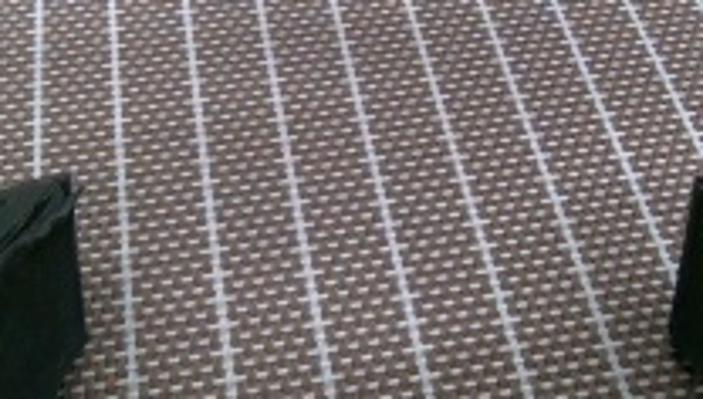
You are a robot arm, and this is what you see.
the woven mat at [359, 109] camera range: 5 inches.
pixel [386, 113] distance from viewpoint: 5 inches.
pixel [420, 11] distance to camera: 5 inches.
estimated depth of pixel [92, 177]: 4 inches.
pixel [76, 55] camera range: 5 inches.
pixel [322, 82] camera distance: 5 inches.
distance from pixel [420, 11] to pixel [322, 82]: 1 inch.
